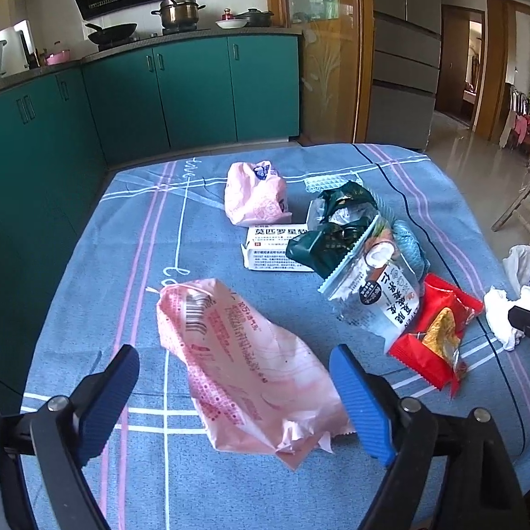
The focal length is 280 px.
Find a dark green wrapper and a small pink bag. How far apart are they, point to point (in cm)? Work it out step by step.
Dark green wrapper: pixel (335, 227), depth ≈ 19.2 cm
Small pink bag: pixel (253, 196), depth ≈ 25.9 cm
Difference in the image plane ≈ 6.8 cm
Depth difference = 25.9 − 19.2 = 6.7 cm
Total distance = √(difference in the image plane² + depth difference²) = √(6.8² + 6.7²) = 9.5 cm
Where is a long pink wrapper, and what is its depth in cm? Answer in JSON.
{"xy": [244, 367], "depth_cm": 13.8}
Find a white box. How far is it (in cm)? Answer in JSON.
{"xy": [271, 250], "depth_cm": 24.2}
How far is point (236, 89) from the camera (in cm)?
138.3
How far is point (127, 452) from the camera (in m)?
0.151
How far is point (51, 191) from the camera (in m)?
0.880
